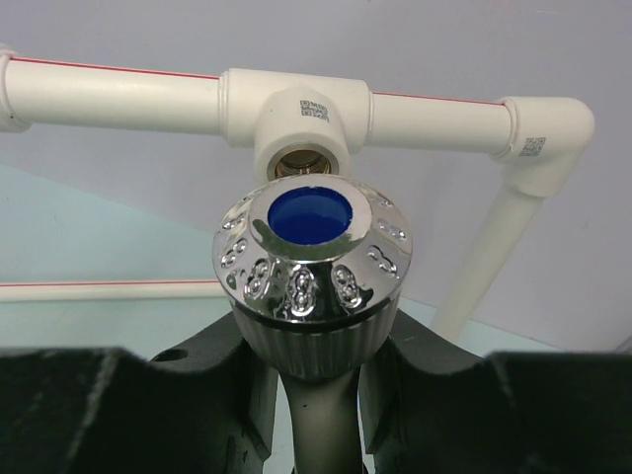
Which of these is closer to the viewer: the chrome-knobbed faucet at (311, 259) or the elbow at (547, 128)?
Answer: chrome-knobbed faucet
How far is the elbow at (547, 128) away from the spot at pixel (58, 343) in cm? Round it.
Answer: 55
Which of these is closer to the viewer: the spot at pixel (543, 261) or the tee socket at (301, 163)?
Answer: tee socket at (301, 163)
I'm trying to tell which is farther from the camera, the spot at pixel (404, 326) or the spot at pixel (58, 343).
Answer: spot at pixel (58, 343)
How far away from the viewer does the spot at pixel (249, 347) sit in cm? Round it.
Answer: 9
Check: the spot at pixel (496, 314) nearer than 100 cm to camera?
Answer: Yes
